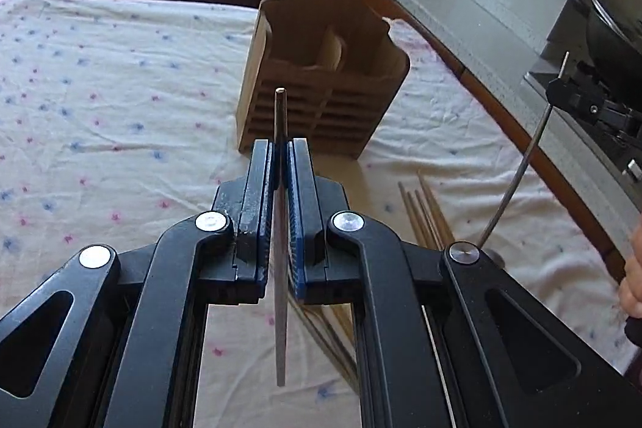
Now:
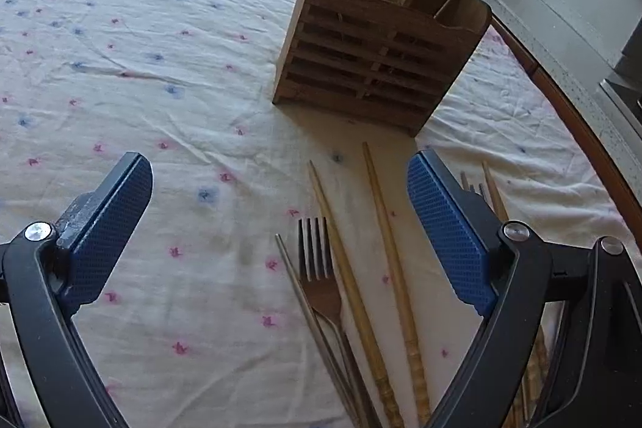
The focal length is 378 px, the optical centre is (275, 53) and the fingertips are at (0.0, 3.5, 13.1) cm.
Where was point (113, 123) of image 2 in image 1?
[120, 193]
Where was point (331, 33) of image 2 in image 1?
[281, 96]
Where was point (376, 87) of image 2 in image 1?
[321, 129]
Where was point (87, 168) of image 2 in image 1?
[112, 235]
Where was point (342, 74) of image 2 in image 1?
[292, 123]
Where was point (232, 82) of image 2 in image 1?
[204, 139]
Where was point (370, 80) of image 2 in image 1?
[315, 125]
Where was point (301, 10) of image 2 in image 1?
[255, 83]
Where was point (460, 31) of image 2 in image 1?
[385, 80]
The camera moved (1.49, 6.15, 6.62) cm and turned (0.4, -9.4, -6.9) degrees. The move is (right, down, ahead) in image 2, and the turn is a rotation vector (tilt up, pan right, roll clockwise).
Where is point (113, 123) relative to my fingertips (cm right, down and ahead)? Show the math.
Match in image 1: (120, 193)
Lens distortion: too large to triangulate
Depth by eye ≈ 24.7 cm
Right of the camera ≈ -11.5 cm
Down from the camera ≈ 4.9 cm
From the fingertips = (right, down, depth) - fingertips = (-11.5, 4.9, 24.7) - (0.0, 3.5, 13.1) = (-11.5, 1.4, 11.6) cm
Between the fingers? no
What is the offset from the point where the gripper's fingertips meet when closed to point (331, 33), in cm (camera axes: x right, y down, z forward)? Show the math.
Match in image 1: (281, 96)
Lens distortion: small
With the camera's turn undone = (281, 96) rotated by (-0.4, 9.4, 6.9) degrees = (338, 104)
Disparity in y = 104 - 33 = 71 px
Pixels from centre = 104 - 53 = 51 px
Depth = (focal length * move down - pixels from centre * move ahead) / disparity = (378 * 6.15 - 51 * 6.62) / 71 = (2324.7 - 337.62) / 71 = 1987.08 / 71 = 28.0 cm
Right of the camera = (x - centre x) * depth / focal length = (331 - 275) * 28.0 / 378 = 4.1 cm
Down from the camera = (y - centre y) * depth / focal length = (33 - 53) * 28.0 / 378 = -1.5 cm
From the fingertips = (right, down, depth) - fingertips = (4.1, -1.5, 28.0) - (0.0, 3.5, 13.1) = (4.1, -5.0, 14.9) cm
Between the fingers? no
